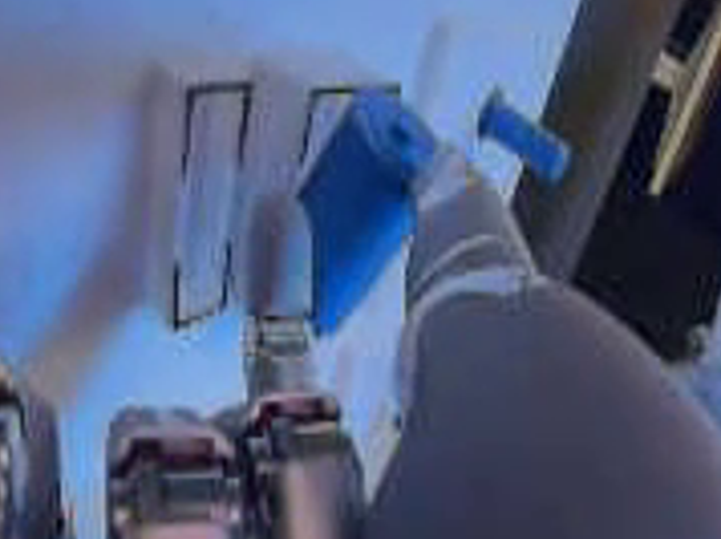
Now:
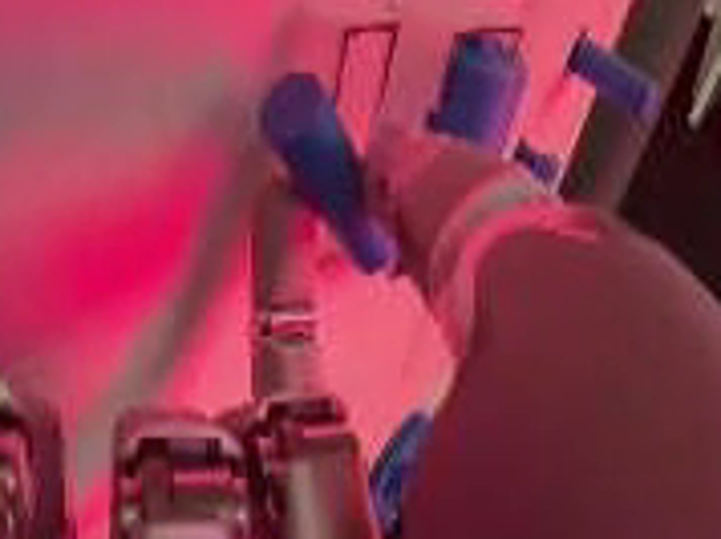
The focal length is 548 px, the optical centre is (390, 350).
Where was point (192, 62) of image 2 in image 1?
[48, 136]
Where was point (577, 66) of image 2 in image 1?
[492, 133]
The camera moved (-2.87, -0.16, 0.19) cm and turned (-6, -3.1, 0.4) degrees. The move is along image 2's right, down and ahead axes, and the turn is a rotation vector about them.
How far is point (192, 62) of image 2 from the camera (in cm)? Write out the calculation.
In image 1: (48, 136)
Lens distortion: too large to triangulate
Depth by eye ≈ 9.6 cm
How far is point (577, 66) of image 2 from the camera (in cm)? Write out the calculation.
In image 1: (492, 133)
Lens distortion: too large to triangulate
Depth by eye ≈ 23.6 cm
